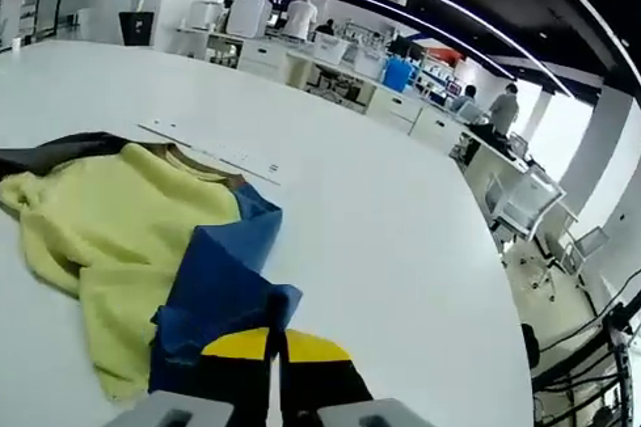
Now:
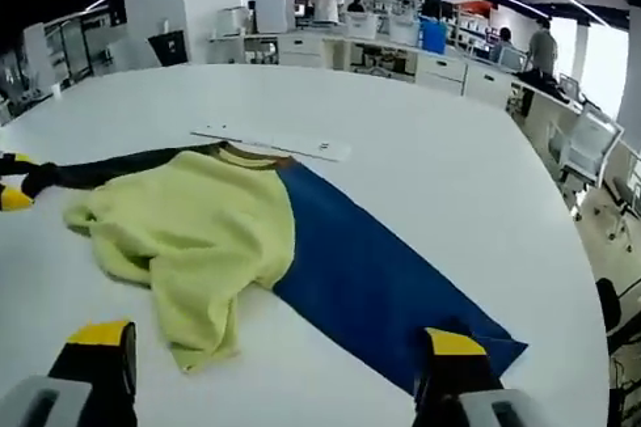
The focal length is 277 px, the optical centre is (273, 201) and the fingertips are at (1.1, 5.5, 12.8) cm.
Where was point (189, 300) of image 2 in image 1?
[119, 322]
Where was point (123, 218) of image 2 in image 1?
[58, 212]
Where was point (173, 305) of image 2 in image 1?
[102, 324]
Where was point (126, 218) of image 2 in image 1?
[61, 213]
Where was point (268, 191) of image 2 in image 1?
[216, 210]
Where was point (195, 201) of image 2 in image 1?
[138, 207]
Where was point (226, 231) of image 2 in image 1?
[166, 249]
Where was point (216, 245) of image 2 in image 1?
[155, 264]
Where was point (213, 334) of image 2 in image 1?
[142, 365]
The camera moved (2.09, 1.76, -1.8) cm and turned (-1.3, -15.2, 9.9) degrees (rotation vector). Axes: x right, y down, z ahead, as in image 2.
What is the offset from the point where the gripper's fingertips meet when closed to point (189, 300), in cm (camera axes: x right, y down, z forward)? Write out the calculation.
In image 1: (119, 322)
Lens distortion: too large to triangulate
Depth ≈ 20.5 cm
Right of the camera ≈ -6.7 cm
Down from the camera ≈ 8.0 cm
Offset = (right, down, depth) - fingertips = (-6.7, 8.0, 20.5) - (1.1, 5.5, 12.8) = (-7.8, 2.5, 7.7) cm
Between the fingers? no
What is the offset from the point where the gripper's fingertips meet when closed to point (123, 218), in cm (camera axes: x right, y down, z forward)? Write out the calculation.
In image 1: (58, 212)
Lens distortion: too large to triangulate
Depth ≈ 26.3 cm
Right of the camera ≈ -15.9 cm
Down from the camera ≈ 1.8 cm
Offset = (right, down, depth) - fingertips = (-15.9, 1.8, 26.3) - (1.1, 5.5, 12.8) = (-17.0, -3.7, 13.5) cm
Between the fingers? no
